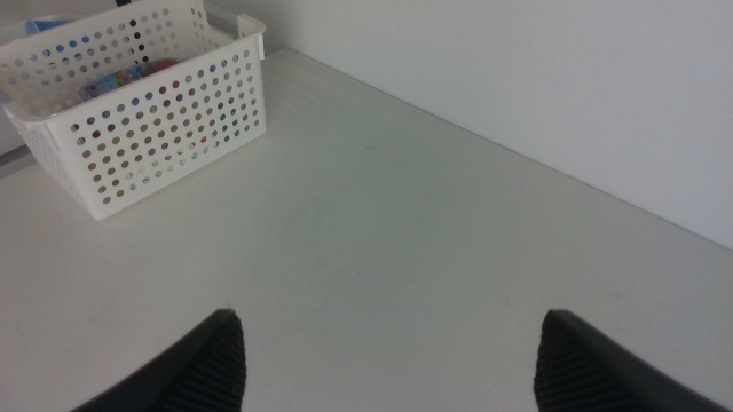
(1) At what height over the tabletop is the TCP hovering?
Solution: The tips are 30.7 centimetres up.
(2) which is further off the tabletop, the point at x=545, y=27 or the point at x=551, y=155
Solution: It's the point at x=545, y=27.
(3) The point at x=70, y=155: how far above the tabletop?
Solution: Its height is 10.4 centimetres.
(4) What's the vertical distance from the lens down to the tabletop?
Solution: It's 41.2 centimetres up.
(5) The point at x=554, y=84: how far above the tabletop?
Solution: Its height is 10.9 centimetres.
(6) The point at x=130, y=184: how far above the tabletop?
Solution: Its height is 3.4 centimetres.
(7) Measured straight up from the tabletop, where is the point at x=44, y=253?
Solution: It's 0.0 centimetres up.
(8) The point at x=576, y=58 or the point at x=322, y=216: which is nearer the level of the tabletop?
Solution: The point at x=322, y=216 is lower.
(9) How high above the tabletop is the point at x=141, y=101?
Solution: Its height is 12.6 centimetres.
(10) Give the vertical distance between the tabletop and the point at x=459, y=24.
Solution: Its height is 14.2 centimetres.
